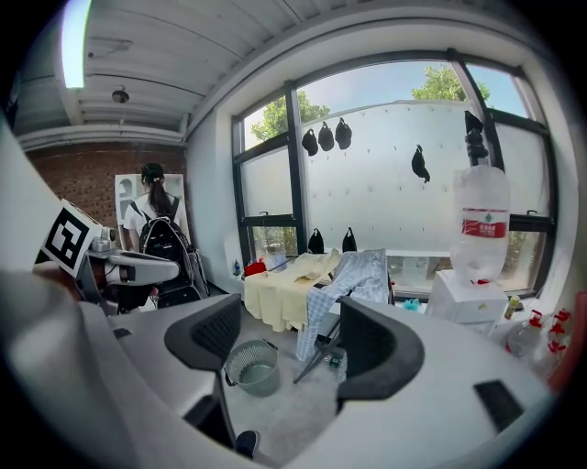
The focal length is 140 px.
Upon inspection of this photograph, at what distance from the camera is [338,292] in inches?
17.02

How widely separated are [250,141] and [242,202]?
79.7 cm

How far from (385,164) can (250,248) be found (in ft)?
5.95

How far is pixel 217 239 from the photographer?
1654 mm

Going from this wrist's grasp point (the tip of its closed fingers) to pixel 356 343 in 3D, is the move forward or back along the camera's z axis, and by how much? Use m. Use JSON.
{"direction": "back", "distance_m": 0.041}

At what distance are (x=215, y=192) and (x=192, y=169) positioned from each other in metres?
0.94

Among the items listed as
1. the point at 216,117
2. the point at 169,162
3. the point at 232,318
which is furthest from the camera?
the point at 169,162

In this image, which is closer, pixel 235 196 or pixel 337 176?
pixel 337 176

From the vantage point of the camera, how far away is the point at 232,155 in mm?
1605

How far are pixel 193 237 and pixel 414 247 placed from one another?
2971 millimetres

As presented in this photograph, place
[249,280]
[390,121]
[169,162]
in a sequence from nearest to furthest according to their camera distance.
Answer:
[249,280]
[390,121]
[169,162]

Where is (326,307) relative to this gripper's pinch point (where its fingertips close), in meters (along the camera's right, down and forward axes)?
(0.124, 0.197, 0.306)

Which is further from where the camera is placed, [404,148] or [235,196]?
[235,196]

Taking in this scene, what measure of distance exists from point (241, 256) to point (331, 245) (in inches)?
47.90

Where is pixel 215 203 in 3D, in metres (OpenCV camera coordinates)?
(-0.935, -0.338, 1.559)

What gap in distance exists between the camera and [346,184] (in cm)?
106.8

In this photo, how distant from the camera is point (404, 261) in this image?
93.3 cm

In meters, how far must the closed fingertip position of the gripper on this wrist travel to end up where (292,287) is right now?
0.46

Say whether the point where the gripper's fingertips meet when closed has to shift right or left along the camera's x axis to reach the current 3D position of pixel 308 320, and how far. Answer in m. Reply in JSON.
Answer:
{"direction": "right", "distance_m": 0.071}

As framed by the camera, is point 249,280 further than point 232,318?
Yes

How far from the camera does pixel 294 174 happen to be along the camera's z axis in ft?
3.94

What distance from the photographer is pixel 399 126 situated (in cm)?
73.8

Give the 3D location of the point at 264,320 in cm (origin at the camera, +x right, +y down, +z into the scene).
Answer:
(-12.9, 43.2, 59.7)

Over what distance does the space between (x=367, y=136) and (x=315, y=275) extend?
3.664 feet

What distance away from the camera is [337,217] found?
1.17m

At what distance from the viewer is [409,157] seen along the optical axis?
2.491 ft

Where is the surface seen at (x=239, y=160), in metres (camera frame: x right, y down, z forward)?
(-0.648, -0.892, 1.577)
